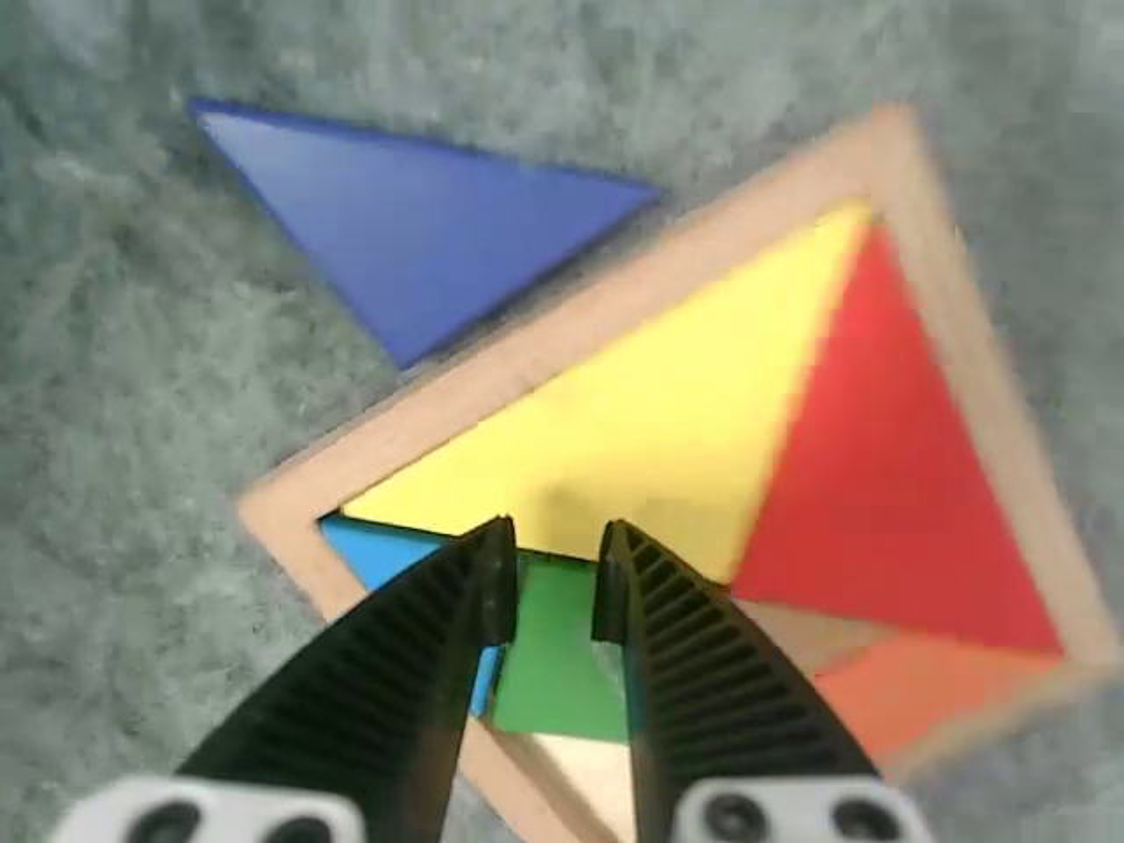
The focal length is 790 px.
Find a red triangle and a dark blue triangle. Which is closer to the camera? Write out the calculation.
Red triangle: pixel (880, 522), depth: about 13.7 cm
Dark blue triangle: pixel (427, 232), depth: about 11.6 cm
Comparison: 11.6 < 13.7
Closer: dark blue triangle
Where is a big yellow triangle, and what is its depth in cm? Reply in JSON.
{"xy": [657, 434], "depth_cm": 12.9}
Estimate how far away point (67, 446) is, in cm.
13.3
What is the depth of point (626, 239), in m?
0.127
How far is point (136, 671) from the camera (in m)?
0.149
